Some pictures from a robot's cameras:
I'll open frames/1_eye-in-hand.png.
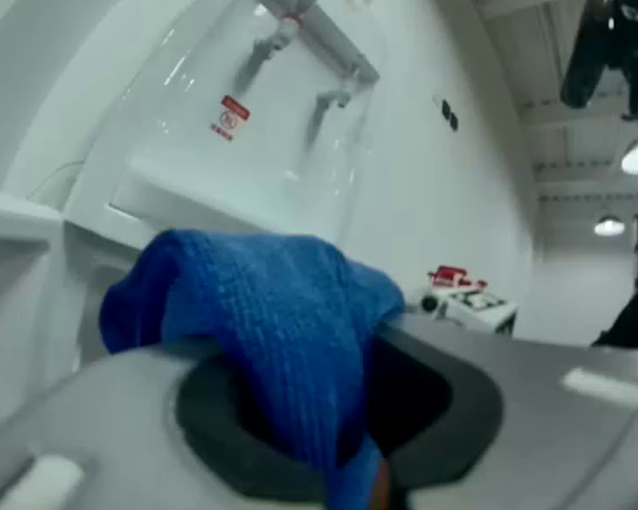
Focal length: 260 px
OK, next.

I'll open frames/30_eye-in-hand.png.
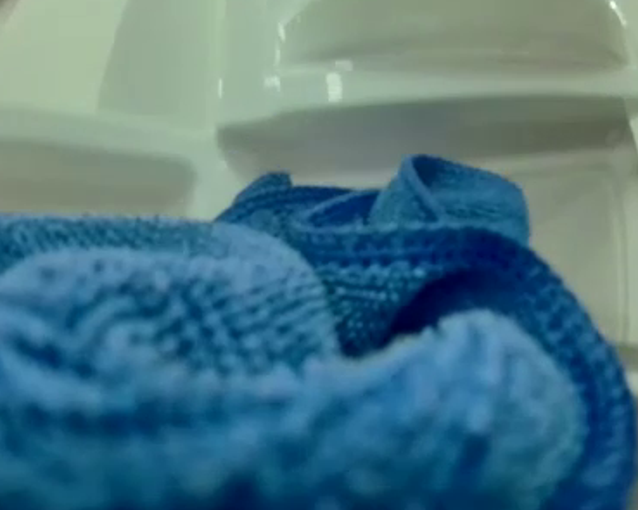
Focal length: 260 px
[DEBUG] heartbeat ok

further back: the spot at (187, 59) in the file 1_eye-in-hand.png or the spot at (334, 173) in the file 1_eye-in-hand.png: The spot at (334, 173) in the file 1_eye-in-hand.png
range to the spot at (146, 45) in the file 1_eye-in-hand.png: 12.5 in
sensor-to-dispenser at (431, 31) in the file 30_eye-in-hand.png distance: 3.1 in
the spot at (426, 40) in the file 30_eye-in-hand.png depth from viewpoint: 3.2 in
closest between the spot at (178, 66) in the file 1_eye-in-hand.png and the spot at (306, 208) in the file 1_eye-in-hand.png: The spot at (178, 66) in the file 1_eye-in-hand.png
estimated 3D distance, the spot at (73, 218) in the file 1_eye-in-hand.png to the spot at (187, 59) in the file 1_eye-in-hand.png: 6.5 in
